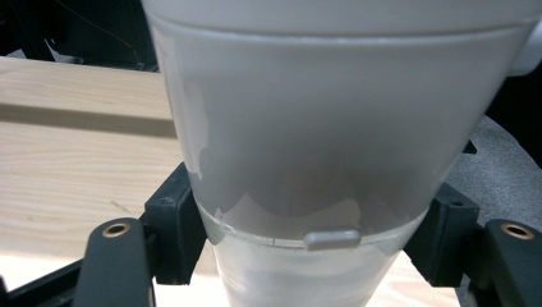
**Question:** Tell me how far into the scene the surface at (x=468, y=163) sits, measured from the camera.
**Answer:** Approximately 49.1 in.

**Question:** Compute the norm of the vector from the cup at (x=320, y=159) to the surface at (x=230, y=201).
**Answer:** Approximately 0.9 in.

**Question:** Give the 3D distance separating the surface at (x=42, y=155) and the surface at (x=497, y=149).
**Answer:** Approximately 66.6 in.

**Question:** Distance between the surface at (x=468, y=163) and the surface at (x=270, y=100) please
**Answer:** Approximately 59.1 in.

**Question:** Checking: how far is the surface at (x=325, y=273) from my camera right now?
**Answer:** Approximately 2.7 in.

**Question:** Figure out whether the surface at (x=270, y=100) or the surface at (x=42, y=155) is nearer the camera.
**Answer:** The surface at (x=270, y=100).

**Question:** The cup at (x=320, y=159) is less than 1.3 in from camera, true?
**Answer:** No.

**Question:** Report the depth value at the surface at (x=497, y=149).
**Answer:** Approximately 52.2 in.

